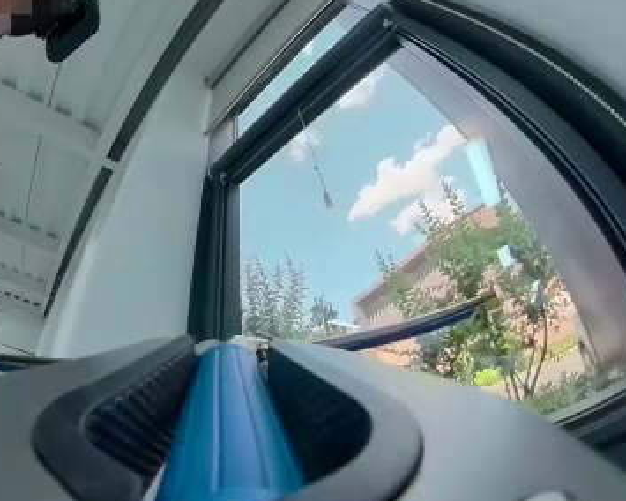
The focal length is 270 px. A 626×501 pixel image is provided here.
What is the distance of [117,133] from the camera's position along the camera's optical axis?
4.296 feet

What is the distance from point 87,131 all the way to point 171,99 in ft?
4.052

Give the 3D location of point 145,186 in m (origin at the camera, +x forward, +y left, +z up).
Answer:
(0.599, 0.441, 0.166)

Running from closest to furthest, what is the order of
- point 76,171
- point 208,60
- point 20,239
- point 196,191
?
1. point 196,191
2. point 208,60
3. point 76,171
4. point 20,239

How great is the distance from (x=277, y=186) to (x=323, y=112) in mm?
249

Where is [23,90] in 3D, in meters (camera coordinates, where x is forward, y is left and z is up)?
(0.936, 1.970, 1.089)

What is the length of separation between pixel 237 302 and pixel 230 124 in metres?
0.710

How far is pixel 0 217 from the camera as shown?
1725mm

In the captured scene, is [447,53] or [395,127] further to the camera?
[395,127]

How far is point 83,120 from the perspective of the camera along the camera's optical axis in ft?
4.318

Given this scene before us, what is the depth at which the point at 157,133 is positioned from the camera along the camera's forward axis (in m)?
0.703

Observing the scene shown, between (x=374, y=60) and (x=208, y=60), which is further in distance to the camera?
(x=208, y=60)

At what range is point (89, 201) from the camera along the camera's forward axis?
6.055 feet

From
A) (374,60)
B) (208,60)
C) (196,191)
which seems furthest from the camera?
(208,60)

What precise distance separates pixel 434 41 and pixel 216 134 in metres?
0.827

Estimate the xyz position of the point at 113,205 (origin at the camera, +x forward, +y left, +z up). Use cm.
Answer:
(51.0, 46.9, 9.7)

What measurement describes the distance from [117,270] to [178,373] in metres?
0.526

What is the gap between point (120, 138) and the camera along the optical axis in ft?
4.628

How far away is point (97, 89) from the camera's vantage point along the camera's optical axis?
1175mm

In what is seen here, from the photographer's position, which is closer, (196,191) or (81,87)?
(196,191)

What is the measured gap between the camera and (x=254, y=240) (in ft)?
2.452

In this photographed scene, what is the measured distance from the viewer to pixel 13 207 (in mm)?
1705

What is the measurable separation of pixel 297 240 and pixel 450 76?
476 mm
